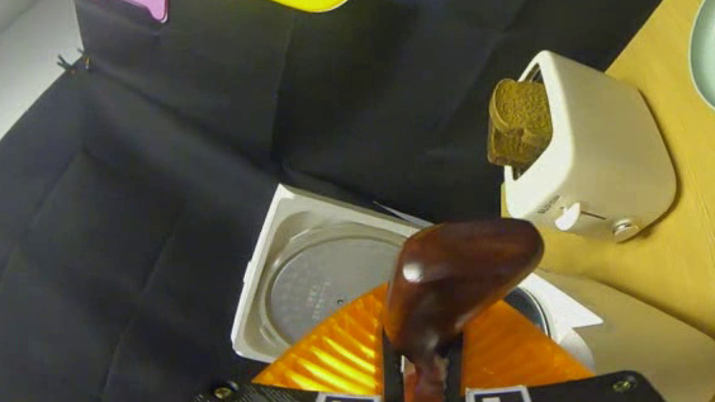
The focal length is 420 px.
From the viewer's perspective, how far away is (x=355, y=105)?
0.898m

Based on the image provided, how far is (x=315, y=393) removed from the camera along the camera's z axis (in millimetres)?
82

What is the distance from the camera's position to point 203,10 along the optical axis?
82.0 cm

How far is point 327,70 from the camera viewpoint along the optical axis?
0.839 m

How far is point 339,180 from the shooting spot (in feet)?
3.810

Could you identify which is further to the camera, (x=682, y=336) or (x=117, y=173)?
(x=117, y=173)

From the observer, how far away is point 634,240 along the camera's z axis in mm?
424

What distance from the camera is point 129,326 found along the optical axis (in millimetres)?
882

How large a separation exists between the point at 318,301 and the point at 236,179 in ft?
2.599

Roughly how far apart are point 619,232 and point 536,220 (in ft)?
0.334

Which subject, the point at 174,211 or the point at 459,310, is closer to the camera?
the point at 459,310

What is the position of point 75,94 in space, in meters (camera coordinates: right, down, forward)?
(-1.083, -0.358, 1.211)

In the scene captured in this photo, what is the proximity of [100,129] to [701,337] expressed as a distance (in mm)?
1518

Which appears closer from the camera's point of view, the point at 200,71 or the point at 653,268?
the point at 653,268

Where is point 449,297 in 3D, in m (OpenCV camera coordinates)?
(0.019, 0.025, 0.087)

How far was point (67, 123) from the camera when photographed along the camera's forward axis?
1143mm

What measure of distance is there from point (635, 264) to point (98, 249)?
1.193 meters

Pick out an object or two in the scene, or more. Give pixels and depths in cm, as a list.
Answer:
- cream toaster (604,151): 34.7 cm
